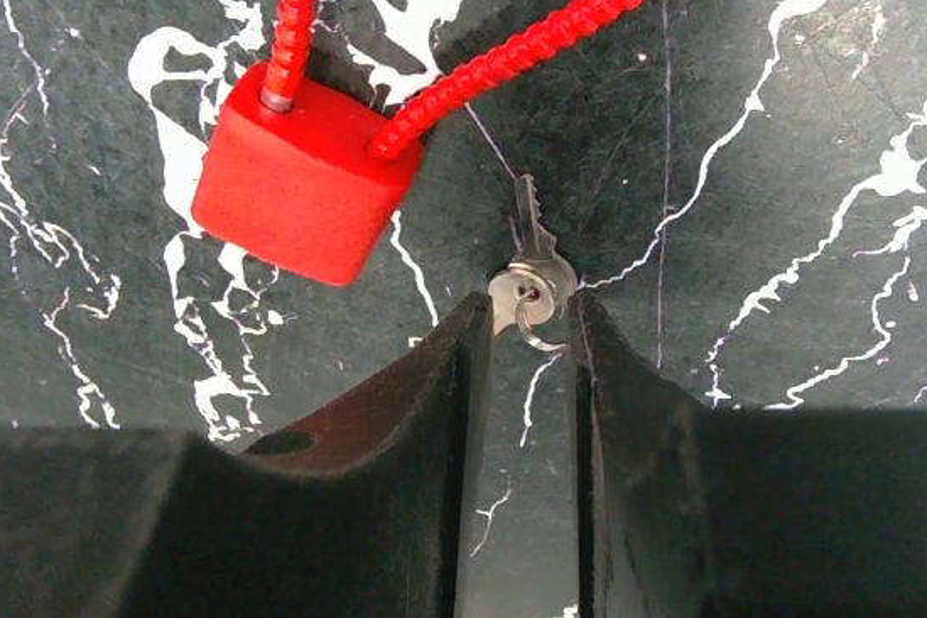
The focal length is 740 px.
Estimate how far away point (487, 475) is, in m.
0.208
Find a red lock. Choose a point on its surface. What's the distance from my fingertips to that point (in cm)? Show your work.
Where the fingertips would meet: at (524, 309), depth ≈ 14.9 cm
Red lock: at (296, 196), depth ≈ 12.7 cm
Ahead = object depth - fingertip depth = 12.7 - 14.9 = -2.2 cm
Right of the fingertips ≈ -3.9 cm
Down from the fingertips ≈ -2.2 cm
Total distance = sqrt(ahead^2 + right^2 + down^2) = sqrt((-2.2)^2 + (-3.9)^2 + (-2.2)^2) = 5.0 cm
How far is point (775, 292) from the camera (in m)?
0.150
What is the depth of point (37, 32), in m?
0.138
